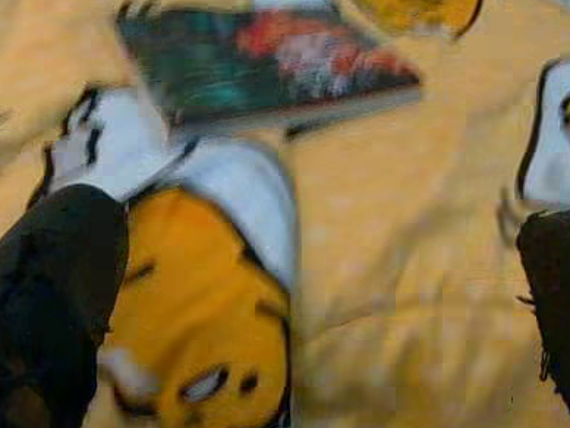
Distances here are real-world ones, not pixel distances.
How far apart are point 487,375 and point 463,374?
0.52 inches

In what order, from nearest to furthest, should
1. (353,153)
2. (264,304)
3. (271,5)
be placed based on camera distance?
(264,304)
(353,153)
(271,5)

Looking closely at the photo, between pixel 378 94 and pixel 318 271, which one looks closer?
pixel 318 271

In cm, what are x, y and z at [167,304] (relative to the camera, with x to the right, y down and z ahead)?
(-6.0, 4.6, 31.0)

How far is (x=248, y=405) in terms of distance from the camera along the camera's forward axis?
29.8 centimetres

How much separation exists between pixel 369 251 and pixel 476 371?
0.087m

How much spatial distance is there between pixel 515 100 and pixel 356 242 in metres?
0.191

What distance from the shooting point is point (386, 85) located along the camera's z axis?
17.04 inches

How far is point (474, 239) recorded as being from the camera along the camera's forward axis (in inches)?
13.96

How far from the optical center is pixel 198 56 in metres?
0.421

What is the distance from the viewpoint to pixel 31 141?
0.363 m

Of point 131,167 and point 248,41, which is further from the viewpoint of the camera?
point 248,41

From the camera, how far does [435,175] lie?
1.242ft

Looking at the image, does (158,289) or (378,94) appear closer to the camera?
(158,289)

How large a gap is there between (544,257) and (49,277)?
76mm

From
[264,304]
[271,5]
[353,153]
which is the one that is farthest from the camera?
[271,5]

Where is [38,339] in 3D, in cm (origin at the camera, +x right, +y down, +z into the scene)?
(-2.8, 1.4, 6.9)

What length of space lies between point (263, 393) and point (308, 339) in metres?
0.039

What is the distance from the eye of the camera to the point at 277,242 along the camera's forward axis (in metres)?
0.321

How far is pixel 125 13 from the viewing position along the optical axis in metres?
0.445

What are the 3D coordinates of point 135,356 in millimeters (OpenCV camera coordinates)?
(-78, 74, 315)

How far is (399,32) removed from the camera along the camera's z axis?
1.705 ft

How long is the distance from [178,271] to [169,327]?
0.028 meters
